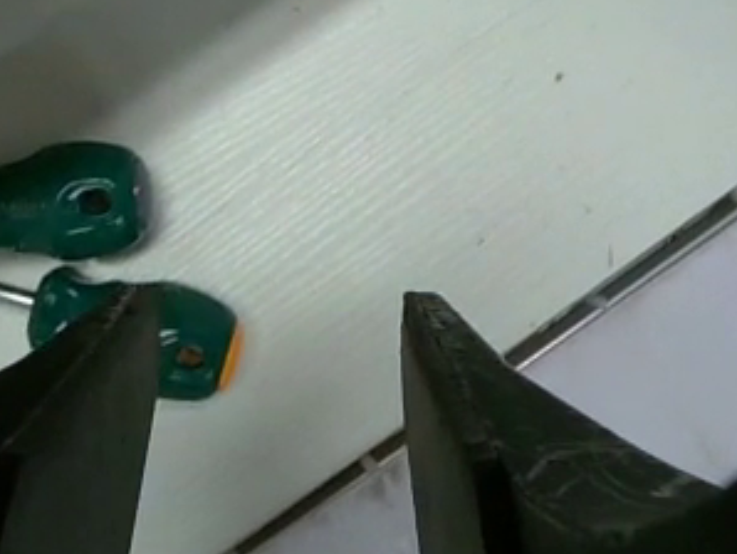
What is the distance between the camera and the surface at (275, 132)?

That's 30.4 centimeters.

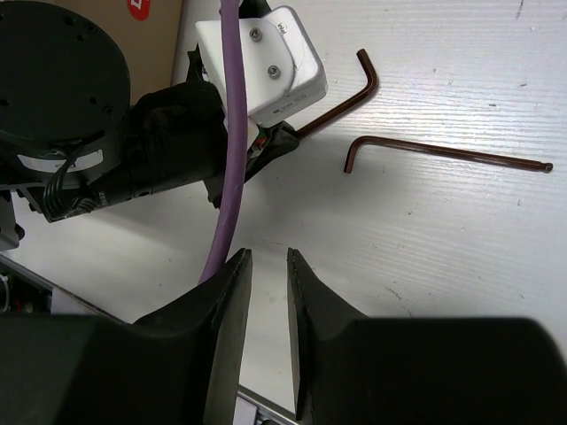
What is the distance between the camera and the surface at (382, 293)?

That's 29.0 centimeters.

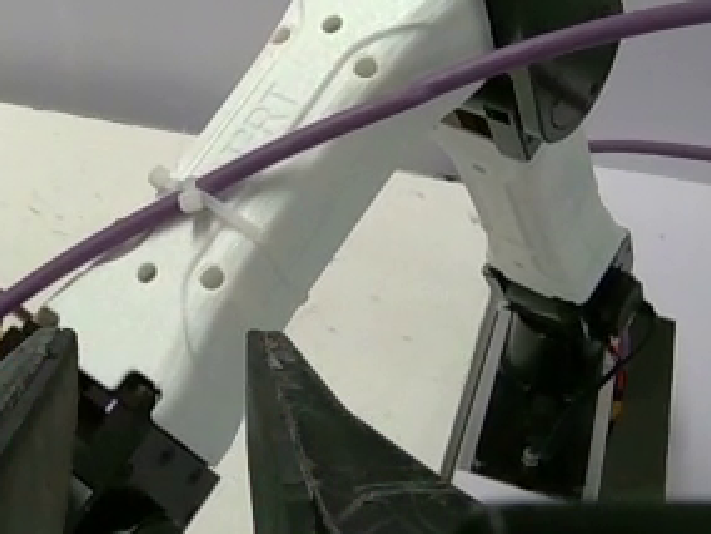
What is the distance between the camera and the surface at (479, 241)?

That's 86.4 centimeters.

